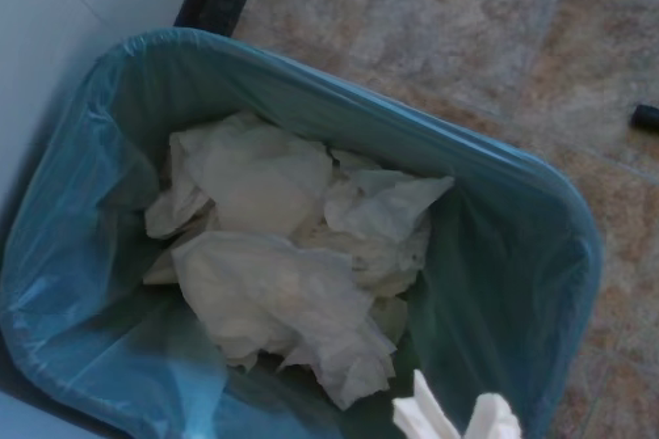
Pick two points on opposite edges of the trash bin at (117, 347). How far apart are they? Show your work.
True size ≈ 43.9 cm
Edges: (33, 178), (564, 386)
Size in the image = √((564 - 33)² + (386 - 178)²) = 570 px
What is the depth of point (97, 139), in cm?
63.2
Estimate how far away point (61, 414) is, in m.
0.606
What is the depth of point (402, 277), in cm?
84.8
